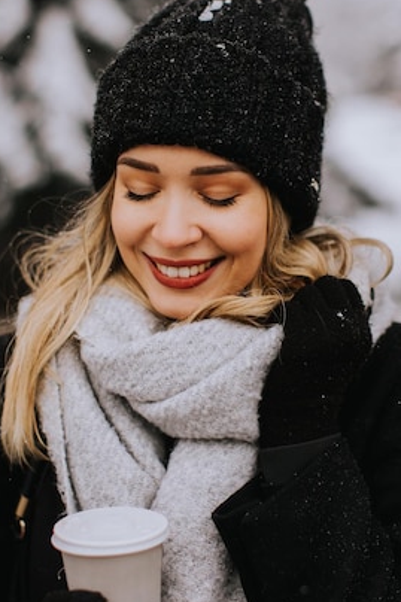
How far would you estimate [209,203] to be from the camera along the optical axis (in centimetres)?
155

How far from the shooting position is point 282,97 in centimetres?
158

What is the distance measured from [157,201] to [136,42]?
348mm

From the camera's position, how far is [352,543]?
1.40 meters

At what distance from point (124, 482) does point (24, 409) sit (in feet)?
0.81

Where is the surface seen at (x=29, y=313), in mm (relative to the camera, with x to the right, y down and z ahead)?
(-369, 27, 1754)

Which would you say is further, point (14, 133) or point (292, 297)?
point (14, 133)

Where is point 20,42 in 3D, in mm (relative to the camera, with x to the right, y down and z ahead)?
(-1276, -1831, 5663)

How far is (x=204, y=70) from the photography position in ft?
5.07

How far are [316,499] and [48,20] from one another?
4898 millimetres

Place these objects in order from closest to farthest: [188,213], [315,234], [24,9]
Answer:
[188,213] < [315,234] < [24,9]

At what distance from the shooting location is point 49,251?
196cm

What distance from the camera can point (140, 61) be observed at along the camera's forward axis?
1.60 meters

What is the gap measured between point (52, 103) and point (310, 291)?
14.5 ft

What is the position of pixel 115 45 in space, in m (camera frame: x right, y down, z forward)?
(-0.57, -1.71, 5.38)

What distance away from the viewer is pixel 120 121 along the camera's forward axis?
1582 mm

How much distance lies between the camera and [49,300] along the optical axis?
1.76 metres

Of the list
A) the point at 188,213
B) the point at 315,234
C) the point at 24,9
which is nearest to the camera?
the point at 188,213

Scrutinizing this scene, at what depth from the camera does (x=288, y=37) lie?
161cm

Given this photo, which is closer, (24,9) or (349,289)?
(349,289)

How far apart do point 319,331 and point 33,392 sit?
1.92ft

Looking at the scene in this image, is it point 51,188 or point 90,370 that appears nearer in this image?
point 90,370

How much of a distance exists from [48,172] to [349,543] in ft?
15.3
